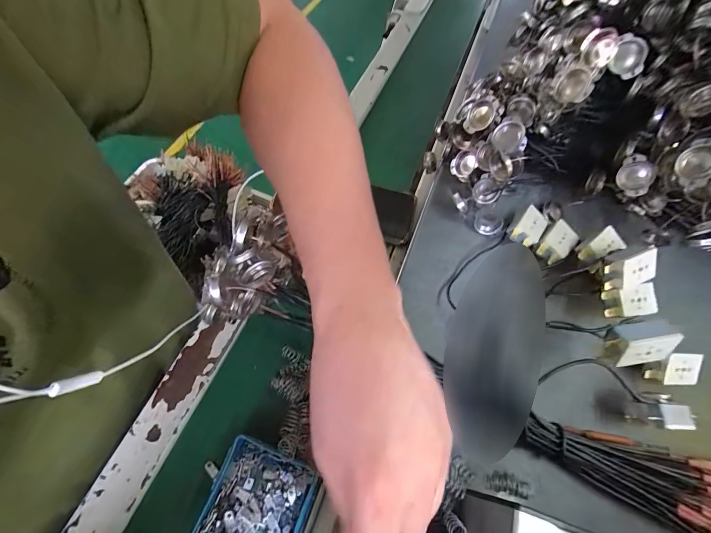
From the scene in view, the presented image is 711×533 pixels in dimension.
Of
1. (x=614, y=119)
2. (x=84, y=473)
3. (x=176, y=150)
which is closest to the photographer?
(x=84, y=473)

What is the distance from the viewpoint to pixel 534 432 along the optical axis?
0.245 m

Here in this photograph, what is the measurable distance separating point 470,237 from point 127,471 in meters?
0.373

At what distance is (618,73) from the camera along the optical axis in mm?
325

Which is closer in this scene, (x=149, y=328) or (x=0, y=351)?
(x=0, y=351)

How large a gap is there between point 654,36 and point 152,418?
2.134 feet

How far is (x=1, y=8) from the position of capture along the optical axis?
133 millimetres

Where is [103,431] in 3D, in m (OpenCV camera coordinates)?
(-0.212, 0.138, 0.274)

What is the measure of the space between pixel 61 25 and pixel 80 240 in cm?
12.7

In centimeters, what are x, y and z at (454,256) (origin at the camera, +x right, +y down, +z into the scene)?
(10.4, -1.1, 34.2)

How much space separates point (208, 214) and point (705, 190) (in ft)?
2.695

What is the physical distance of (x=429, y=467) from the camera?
0.500 feet

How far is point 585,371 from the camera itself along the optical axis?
287 millimetres

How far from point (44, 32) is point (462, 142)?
1.117ft

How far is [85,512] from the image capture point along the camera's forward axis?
0.800 feet

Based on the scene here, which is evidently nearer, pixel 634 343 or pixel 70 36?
pixel 70 36

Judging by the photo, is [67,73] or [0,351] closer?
[67,73]

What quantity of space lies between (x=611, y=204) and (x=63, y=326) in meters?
0.536

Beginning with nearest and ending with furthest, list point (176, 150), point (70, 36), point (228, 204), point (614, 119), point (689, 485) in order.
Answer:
1. point (70, 36)
2. point (689, 485)
3. point (614, 119)
4. point (228, 204)
5. point (176, 150)

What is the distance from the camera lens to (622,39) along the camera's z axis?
0.313 meters

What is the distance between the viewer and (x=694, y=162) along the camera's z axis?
28.1 cm

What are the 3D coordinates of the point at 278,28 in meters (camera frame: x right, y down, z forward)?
(-0.051, -0.157, 0.216)

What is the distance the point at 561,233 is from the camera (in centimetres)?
33.1
